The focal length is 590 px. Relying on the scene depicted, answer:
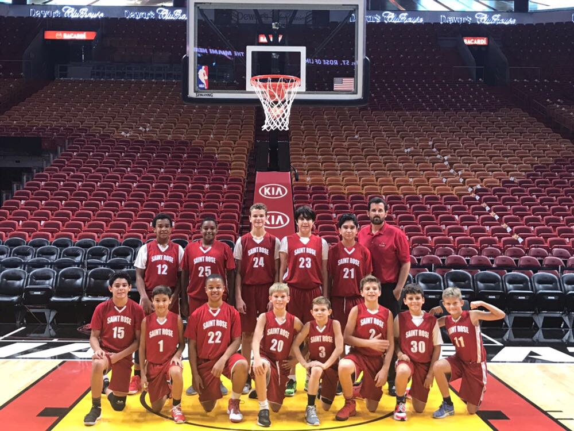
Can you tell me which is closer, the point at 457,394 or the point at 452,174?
the point at 457,394

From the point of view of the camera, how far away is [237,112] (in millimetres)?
17656

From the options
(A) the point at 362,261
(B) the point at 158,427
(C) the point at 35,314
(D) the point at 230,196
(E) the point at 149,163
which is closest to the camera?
(B) the point at 158,427

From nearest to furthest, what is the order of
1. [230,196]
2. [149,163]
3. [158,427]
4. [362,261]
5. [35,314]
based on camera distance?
[158,427], [362,261], [35,314], [230,196], [149,163]

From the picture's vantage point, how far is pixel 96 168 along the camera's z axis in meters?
13.3

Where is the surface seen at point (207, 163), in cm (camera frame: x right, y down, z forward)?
(-183, -119, 1359)

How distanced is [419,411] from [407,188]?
7.92m

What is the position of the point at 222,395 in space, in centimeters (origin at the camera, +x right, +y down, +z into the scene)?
(-56, 156, 514)

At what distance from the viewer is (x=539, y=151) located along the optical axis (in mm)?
14766

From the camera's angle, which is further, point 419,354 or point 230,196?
point 230,196

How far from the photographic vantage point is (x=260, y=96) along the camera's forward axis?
8109 millimetres

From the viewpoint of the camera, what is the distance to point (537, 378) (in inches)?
225

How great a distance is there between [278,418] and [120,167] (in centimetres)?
981

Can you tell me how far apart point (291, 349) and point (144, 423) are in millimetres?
1287

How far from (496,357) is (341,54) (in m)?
7.14

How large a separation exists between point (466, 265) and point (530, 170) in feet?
19.3

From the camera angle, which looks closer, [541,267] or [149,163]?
[541,267]

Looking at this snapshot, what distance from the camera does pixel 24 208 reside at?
11.2 m

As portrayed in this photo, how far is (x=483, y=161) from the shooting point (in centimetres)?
1404

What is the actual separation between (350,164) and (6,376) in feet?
30.7

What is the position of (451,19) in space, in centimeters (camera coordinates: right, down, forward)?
(625, -745, 2252)

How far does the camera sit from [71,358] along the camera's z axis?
250 inches

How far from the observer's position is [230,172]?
13156mm
